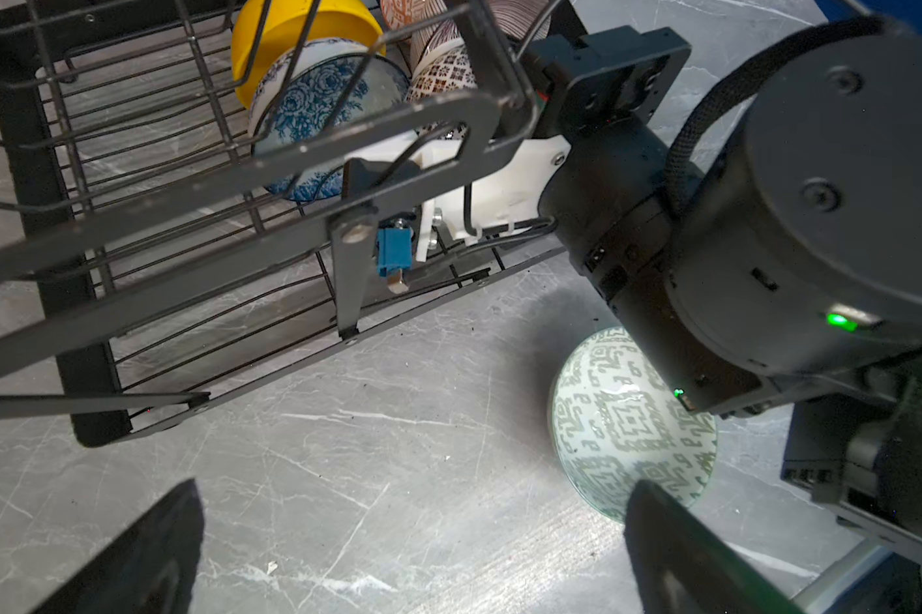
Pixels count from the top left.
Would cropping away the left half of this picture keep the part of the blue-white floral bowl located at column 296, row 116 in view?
no
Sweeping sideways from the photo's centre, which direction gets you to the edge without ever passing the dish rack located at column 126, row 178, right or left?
right
